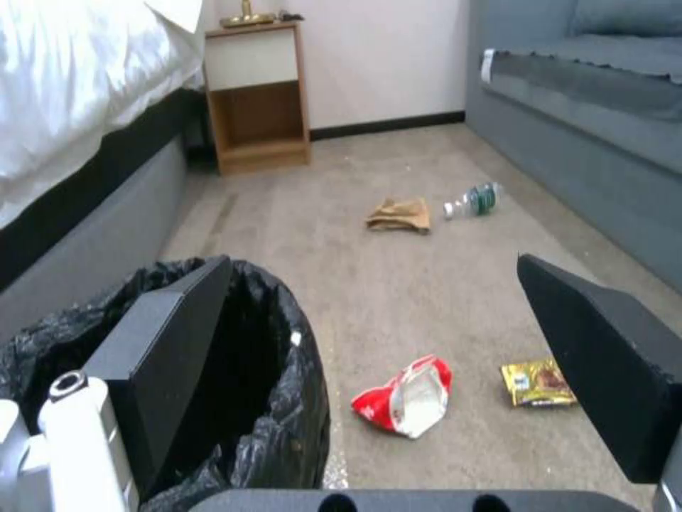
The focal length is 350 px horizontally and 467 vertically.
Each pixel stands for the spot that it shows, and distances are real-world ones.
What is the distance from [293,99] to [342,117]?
0.27 meters

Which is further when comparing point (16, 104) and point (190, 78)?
point (190, 78)

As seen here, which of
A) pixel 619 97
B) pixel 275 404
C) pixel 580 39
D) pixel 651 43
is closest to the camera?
pixel 275 404

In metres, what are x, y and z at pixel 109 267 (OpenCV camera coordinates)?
(-0.538, 0.016, 0.794)

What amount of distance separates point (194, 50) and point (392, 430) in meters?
1.18

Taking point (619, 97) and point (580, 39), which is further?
point (580, 39)

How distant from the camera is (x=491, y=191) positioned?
1.02 metres

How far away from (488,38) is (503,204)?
0.78m

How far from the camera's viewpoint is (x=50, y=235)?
0.65 m

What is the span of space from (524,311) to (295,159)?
1100 mm

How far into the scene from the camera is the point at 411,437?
522 millimetres

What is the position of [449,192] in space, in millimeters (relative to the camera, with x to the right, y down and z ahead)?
(365, -171, 1188)

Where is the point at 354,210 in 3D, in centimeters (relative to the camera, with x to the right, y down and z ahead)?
(3.9, -12.1, 114.9)

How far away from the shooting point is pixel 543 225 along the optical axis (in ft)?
3.17

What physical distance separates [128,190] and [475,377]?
89.0 cm

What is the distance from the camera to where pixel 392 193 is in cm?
122.2

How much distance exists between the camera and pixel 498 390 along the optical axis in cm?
57.3

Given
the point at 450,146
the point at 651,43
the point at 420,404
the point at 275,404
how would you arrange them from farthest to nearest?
the point at 450,146, the point at 651,43, the point at 420,404, the point at 275,404

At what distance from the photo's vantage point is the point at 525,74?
3.752 ft

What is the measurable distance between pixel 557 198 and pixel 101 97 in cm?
123.2

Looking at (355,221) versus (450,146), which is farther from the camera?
(450,146)

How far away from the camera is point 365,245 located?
38.08 inches

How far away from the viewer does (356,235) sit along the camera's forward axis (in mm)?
1014
